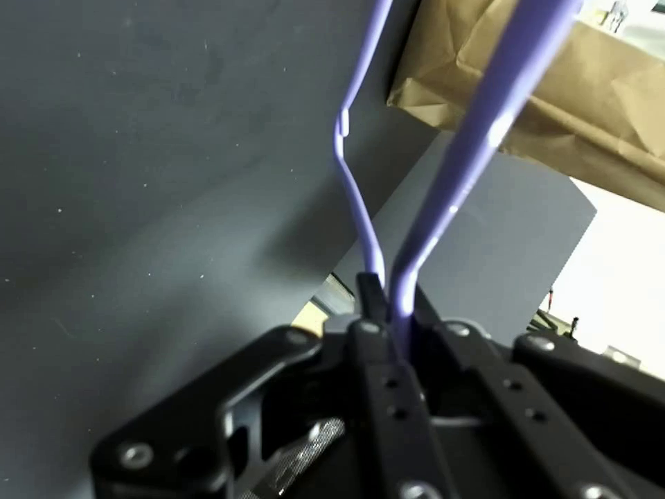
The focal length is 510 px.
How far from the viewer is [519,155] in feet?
1.607

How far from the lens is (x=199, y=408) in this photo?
94mm

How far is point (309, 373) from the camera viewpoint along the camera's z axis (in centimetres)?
11.6

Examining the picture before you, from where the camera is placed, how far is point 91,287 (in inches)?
12.40

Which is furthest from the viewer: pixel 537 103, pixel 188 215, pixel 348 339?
pixel 537 103

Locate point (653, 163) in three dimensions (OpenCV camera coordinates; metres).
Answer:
(0.231, -0.062, 0.387)

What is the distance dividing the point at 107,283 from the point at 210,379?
0.834ft

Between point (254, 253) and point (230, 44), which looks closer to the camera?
point (230, 44)

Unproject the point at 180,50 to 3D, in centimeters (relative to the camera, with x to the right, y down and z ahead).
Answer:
(-8.9, -11.6, 29.2)

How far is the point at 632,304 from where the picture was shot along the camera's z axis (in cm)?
373.0

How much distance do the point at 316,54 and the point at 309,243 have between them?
21.0cm

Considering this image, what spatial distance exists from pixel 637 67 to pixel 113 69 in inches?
14.91

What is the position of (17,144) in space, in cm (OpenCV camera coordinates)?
(-15.2, -5.1, 23.6)

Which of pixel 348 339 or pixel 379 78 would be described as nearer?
pixel 348 339

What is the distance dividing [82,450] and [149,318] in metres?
0.118

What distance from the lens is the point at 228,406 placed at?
0.095 meters

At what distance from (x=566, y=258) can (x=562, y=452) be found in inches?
33.36

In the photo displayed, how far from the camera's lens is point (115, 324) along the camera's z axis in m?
0.350

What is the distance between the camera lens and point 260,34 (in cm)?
34.1

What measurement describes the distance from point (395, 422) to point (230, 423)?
1.19 inches

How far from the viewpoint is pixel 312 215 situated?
52.6 centimetres

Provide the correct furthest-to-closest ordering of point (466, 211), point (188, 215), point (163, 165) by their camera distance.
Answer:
1. point (466, 211)
2. point (188, 215)
3. point (163, 165)

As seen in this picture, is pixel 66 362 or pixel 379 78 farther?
pixel 379 78
